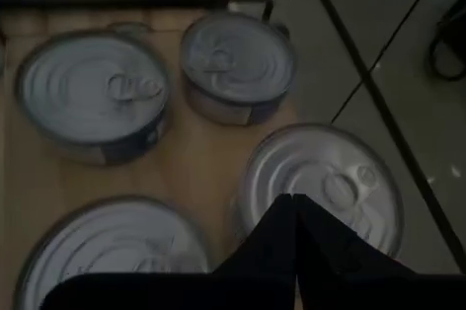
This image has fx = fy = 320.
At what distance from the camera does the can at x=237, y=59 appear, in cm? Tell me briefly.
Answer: The can at x=237, y=59 appears at a camera distance of 22.1 cm.
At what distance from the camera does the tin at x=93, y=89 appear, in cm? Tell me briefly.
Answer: The tin at x=93, y=89 appears at a camera distance of 18.8 cm.
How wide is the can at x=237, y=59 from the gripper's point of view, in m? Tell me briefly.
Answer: Side to side, the width of the can at x=237, y=59 is about 0.079 m.
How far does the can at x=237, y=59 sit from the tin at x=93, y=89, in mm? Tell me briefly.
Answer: The real-world distance between the tin at x=93, y=89 and the can at x=237, y=59 is approximately 93 mm.
